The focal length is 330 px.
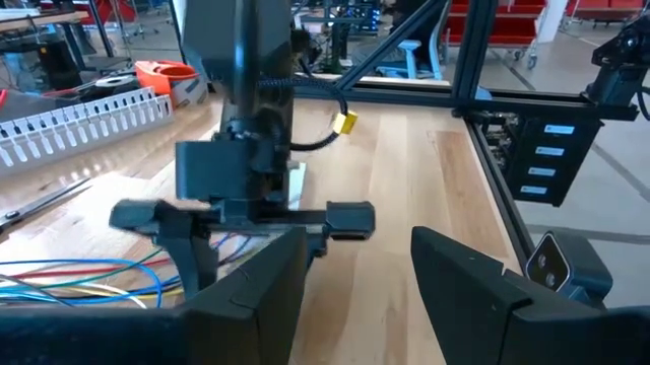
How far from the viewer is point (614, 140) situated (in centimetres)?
246.4

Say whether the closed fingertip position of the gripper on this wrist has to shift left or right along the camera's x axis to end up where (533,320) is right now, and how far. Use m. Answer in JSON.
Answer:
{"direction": "right", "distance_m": 0.023}

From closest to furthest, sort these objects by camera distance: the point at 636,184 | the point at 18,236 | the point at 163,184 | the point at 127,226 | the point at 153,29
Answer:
1. the point at 127,226
2. the point at 18,236
3. the point at 163,184
4. the point at 636,184
5. the point at 153,29

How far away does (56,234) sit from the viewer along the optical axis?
31.7cm

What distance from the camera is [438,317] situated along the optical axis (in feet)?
0.28

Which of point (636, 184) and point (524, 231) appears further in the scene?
point (636, 184)

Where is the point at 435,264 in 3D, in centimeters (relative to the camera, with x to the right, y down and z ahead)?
(2.9, 2.1, 8.8)

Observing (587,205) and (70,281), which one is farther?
(587,205)

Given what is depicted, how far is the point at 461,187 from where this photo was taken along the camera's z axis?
15.33 inches

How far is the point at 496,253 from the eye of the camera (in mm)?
297

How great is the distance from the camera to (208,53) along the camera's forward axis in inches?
6.98

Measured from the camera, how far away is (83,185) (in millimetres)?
392

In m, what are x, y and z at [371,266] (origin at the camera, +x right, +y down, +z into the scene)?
(0.038, 0.070, 0.285)

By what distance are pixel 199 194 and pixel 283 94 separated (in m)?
0.10

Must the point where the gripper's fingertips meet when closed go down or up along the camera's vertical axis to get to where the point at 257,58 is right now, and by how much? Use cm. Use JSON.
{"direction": "up", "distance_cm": 9.1}

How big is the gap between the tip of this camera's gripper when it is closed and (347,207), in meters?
0.10

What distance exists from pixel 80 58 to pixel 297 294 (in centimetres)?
453.2

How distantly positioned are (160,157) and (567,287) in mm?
463

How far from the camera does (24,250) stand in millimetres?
298

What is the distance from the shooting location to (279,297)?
0.07 metres

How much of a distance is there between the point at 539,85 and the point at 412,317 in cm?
356.9

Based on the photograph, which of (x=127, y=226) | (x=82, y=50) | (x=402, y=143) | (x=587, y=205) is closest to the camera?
(x=127, y=226)

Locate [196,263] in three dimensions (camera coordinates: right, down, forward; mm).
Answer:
(-87, 52, 219)

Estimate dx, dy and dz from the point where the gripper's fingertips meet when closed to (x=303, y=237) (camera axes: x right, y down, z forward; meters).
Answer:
(-0.017, -0.004, -0.015)

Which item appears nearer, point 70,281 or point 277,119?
point 277,119

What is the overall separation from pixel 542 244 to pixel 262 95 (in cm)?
23.2

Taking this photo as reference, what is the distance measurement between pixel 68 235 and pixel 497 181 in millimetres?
468
